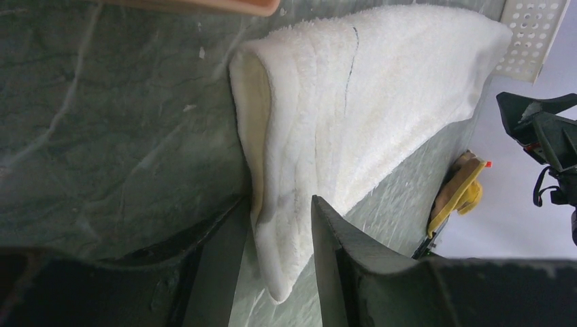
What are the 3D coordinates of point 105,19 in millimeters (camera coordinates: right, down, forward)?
(-52, -42, 83)

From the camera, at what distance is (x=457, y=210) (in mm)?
846

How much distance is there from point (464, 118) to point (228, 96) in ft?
1.701

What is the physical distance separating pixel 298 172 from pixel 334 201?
0.066 meters

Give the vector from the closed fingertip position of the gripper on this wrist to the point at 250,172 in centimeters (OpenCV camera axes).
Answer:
(-1.3, -1.4, 0.1)

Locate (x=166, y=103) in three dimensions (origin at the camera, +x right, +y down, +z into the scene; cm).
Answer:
(-4.3, -2.2, 10.5)

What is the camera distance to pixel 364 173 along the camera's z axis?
24.0cm

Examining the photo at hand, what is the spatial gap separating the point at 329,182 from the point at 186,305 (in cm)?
13.4

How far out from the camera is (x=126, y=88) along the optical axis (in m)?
0.093

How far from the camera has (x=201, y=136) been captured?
0.396ft

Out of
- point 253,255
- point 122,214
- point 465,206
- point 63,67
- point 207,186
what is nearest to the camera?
point 63,67

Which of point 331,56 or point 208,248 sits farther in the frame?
point 331,56

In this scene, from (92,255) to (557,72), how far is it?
2.988ft

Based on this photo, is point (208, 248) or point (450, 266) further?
point (208, 248)

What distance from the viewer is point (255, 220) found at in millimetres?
151

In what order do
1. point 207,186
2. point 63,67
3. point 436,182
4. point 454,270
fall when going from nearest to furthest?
point 454,270, point 63,67, point 207,186, point 436,182

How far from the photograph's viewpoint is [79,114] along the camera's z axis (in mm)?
86

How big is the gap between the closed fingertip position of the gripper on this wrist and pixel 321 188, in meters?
0.040

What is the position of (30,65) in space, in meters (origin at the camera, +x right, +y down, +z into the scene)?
(-0.066, -0.025, 0.074)

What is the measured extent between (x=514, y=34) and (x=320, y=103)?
0.575 m

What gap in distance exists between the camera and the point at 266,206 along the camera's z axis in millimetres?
142

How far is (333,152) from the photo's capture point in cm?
17.8

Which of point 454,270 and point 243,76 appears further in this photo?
point 243,76

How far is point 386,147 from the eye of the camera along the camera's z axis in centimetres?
25.9

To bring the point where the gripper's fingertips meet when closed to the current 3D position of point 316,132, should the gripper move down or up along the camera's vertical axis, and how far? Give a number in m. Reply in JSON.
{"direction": "up", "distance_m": 0.035}

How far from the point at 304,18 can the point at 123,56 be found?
0.292 ft

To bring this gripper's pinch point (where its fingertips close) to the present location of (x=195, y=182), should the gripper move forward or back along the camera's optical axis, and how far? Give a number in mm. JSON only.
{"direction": "back", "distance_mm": 23}
